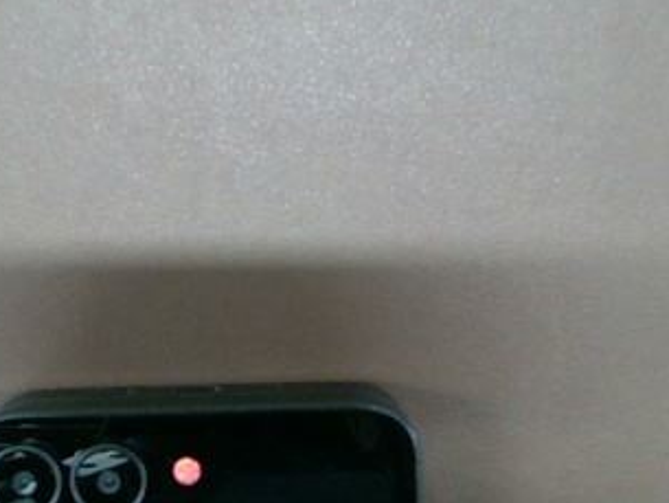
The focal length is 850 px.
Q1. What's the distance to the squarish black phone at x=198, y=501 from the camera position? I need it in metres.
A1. 0.13

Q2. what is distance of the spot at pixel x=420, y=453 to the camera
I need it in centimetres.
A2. 13

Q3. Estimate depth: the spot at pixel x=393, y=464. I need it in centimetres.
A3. 13

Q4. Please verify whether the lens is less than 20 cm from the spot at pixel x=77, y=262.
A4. yep

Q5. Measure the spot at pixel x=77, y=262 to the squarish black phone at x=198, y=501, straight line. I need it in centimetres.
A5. 4

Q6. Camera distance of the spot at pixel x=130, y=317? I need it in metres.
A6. 0.14

